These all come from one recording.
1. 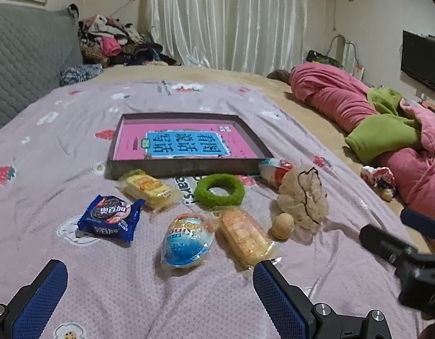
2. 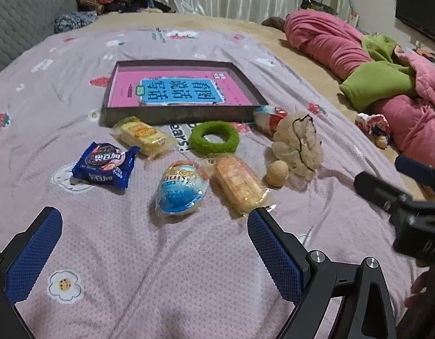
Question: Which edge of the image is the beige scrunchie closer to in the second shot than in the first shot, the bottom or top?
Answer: top

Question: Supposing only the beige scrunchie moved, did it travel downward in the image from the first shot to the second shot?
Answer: no

